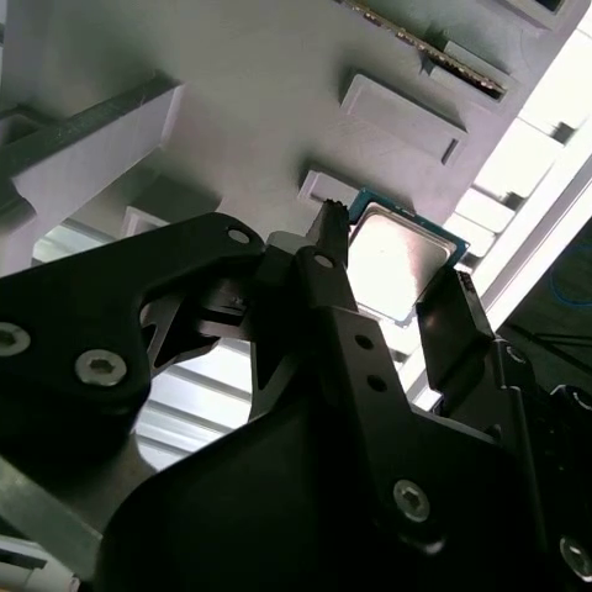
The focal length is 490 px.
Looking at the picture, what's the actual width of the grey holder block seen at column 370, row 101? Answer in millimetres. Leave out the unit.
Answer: 17
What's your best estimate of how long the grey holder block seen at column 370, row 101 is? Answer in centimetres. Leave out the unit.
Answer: 5.8
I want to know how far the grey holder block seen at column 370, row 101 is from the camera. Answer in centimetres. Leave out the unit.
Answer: 21.3
